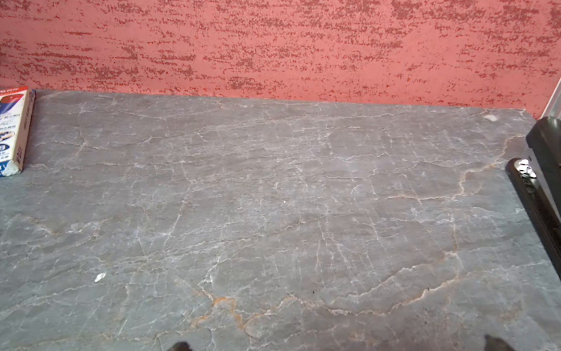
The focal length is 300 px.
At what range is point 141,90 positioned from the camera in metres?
0.510

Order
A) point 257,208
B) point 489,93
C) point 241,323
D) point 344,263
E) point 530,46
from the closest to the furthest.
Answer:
point 241,323 < point 344,263 < point 257,208 < point 530,46 < point 489,93

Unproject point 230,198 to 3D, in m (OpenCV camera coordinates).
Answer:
(-0.044, 0.021, 0.301)

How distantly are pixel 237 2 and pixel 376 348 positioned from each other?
0.395 meters

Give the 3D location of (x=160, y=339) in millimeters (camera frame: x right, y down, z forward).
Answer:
(-74, 99, 205)

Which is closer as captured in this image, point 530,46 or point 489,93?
point 530,46

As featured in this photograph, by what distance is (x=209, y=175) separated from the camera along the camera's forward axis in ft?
1.081

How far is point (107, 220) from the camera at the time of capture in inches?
11.60

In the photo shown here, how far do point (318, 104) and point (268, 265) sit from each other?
256 mm

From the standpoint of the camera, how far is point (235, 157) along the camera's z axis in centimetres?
35.1

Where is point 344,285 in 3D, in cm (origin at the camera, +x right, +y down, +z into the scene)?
(4.9, 7.7, 21.6)

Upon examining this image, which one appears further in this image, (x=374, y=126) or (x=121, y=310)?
(x=374, y=126)

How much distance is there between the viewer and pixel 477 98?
1.343 feet

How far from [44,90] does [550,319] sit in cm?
65.1

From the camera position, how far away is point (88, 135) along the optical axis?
1.339 feet

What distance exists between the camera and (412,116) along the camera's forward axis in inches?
15.28

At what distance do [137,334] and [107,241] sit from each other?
0.093 m

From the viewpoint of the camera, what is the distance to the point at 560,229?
0.210 metres

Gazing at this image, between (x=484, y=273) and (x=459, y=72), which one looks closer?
(x=484, y=273)

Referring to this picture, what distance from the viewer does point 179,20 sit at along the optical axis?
1.422 ft

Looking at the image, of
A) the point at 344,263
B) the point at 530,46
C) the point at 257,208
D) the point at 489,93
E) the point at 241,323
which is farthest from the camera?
the point at 489,93

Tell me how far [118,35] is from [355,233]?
16.34 inches

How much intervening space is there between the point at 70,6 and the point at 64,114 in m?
0.130
